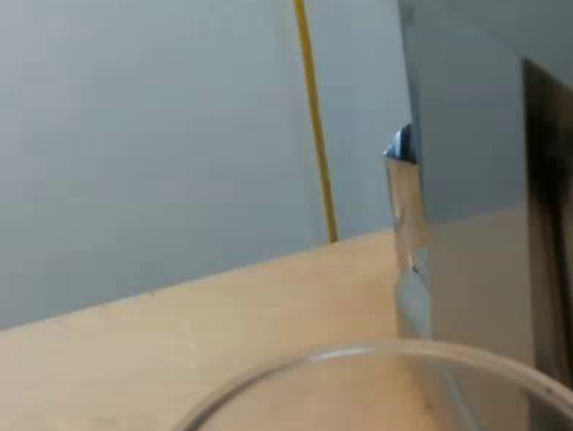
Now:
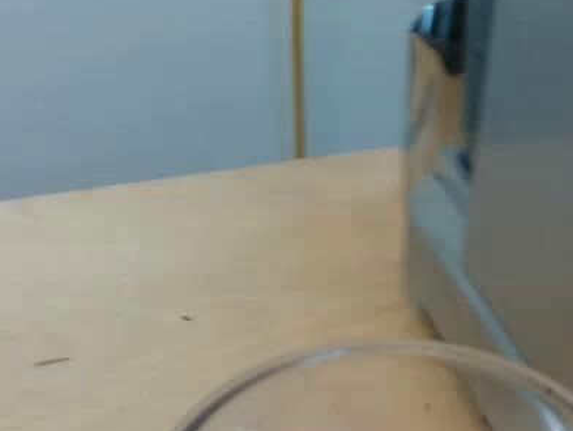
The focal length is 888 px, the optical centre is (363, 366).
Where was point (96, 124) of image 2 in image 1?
[151, 209]
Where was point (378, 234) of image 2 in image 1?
[383, 307]
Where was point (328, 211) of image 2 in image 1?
[343, 290]
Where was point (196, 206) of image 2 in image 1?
[239, 297]
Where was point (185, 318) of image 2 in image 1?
hidden
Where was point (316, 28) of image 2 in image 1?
[332, 103]
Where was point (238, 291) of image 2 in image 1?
hidden
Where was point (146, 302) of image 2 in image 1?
[207, 382]
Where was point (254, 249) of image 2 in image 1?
[287, 329]
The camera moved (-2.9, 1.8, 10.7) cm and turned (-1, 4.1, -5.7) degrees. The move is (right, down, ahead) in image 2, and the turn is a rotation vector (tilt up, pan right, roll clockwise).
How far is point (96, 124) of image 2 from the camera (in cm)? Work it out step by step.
Same point in image 1: (151, 209)
Lens distortion: small
With the camera's turn undone = (151, 209) rotated by (1, -4.1, 5.7) degrees = (100, 166)
Shift in y = 166 − 124 = 42 px
Pixels from centre = 166 − 366 = -200 px
Depth = (focal length × move down − pixels from centre × move ahead) ÷ shift = (888 × 1.8 − (-200) × 10.7) ÷ 42 = (1598.4 − (-2140)) ÷ 42 = 3738.4 ÷ 42 = 89.0 cm
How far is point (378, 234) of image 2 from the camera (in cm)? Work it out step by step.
Same point in image 1: (383, 307)
Lens distortion: small
With the camera's turn undone = (383, 307) rotated by (1, -4.1, 5.7) degrees = (326, 291)
Shift in y = 291 − 234 = 57 px
Pixels from centre = 291 − 366 = -75 px
Depth = (focal length × move down − pixels from centre × move ahead) ÷ shift = (888 × 1.8 − (-75) × 10.7) ÷ 57 = (1598.4 − (-802.5)) ÷ 57 = 2400.9 ÷ 57 = 42.1 cm
